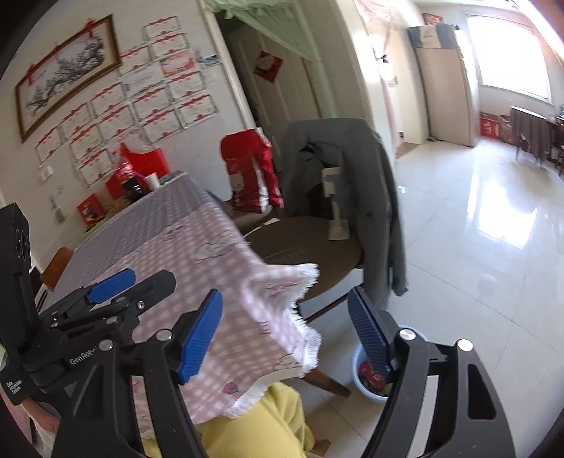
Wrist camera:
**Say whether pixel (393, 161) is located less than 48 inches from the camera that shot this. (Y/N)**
N

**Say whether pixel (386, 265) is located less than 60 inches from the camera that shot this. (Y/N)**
Y

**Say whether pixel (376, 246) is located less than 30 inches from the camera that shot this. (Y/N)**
Y

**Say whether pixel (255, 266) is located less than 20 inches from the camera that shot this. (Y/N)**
Y

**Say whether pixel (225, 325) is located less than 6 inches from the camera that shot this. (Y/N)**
N

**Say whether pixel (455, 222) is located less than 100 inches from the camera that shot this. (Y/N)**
Y

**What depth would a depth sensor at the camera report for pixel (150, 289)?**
4.6 inches.

